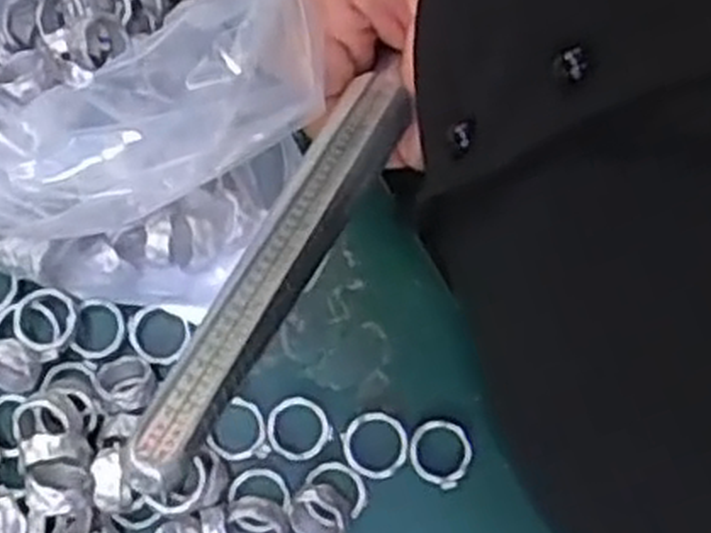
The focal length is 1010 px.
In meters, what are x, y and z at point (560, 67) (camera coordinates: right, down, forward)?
(0.048, -0.047, 0.242)

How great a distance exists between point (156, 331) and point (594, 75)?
0.572 ft

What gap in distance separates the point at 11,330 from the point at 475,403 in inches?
6.38

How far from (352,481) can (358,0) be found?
0.158 metres

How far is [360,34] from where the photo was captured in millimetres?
335

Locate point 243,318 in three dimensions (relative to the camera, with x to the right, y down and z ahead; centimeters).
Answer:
(-2.4, 1.1, 21.4)

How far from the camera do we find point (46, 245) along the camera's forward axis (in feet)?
1.071

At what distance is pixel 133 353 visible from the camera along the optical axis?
338 mm

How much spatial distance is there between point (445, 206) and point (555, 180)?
37 millimetres

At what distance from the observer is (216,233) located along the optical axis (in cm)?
32.9

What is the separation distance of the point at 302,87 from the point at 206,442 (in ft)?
0.399

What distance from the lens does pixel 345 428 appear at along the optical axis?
1.119 ft

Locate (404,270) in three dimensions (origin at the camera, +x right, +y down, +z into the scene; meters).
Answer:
(0.017, 0.001, 0.358)

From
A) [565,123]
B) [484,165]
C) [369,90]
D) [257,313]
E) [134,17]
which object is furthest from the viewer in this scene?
[134,17]

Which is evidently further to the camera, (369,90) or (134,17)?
(134,17)

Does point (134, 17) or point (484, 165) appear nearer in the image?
point (484, 165)

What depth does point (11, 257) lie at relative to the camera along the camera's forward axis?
328mm

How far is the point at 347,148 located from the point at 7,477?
16.0 cm

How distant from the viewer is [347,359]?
34.9 centimetres

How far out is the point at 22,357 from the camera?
1.069ft

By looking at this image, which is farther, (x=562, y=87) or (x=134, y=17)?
(x=134, y=17)

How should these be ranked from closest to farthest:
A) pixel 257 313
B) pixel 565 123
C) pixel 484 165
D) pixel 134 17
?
pixel 257 313, pixel 565 123, pixel 484 165, pixel 134 17

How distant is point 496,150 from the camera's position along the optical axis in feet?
0.859
